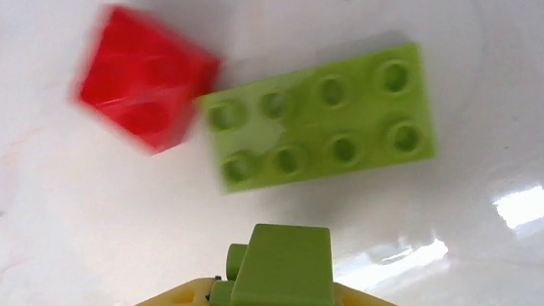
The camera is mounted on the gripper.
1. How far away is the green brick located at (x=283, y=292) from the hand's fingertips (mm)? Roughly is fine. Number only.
29
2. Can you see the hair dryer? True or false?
False
